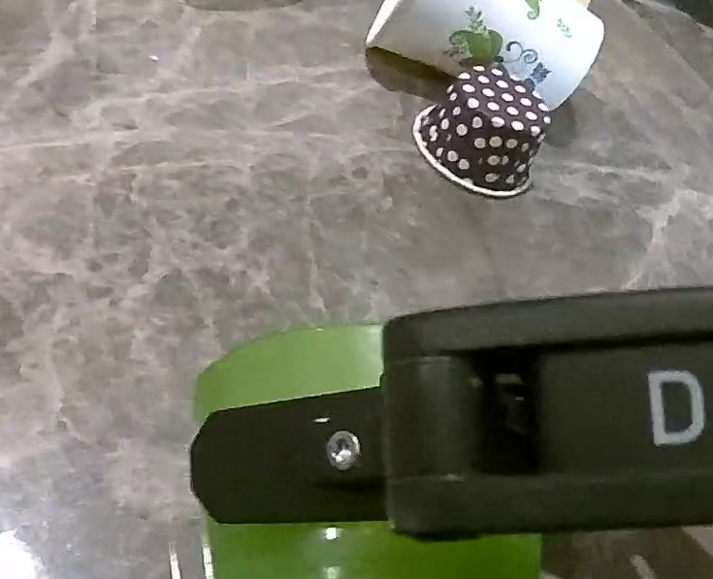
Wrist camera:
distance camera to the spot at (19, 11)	262 mm.
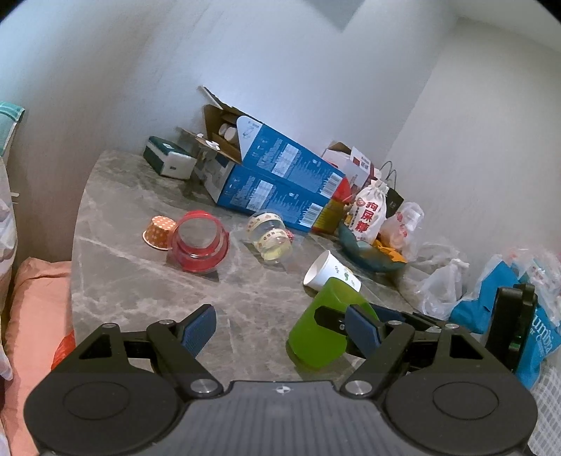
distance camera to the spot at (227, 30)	537 mm.
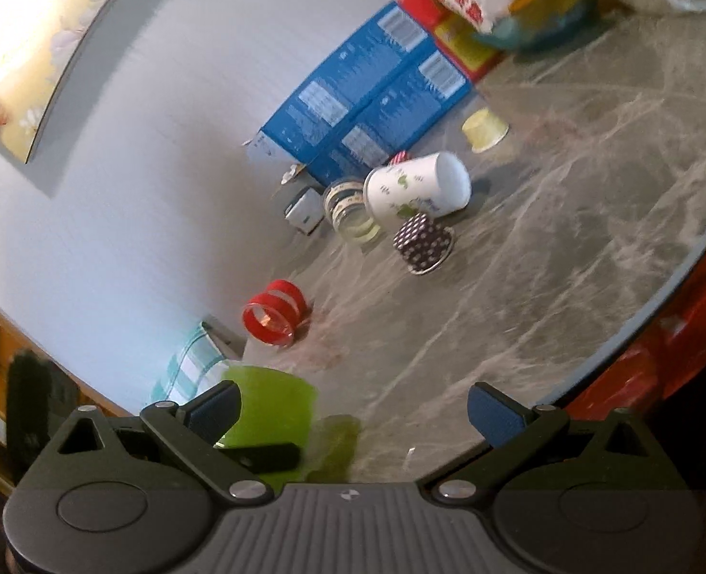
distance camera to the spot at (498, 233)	247 mm.
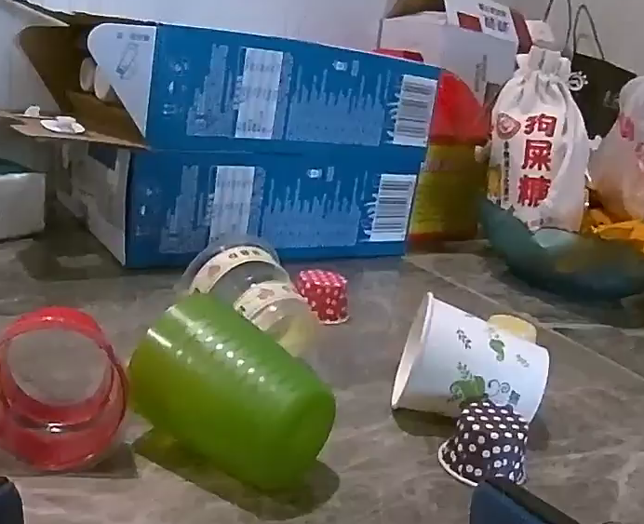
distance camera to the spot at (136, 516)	283 mm.
